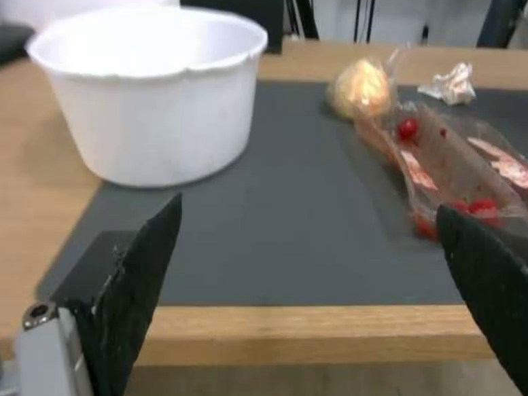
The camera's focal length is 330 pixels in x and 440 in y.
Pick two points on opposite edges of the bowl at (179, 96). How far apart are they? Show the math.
Actual span ~ 18.0 cm
Opposite edges: (55, 96), (254, 96)
Span in pixels = 254 - 55 = 199 px
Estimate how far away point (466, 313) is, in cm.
23.9
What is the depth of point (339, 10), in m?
2.865
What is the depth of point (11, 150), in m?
0.363
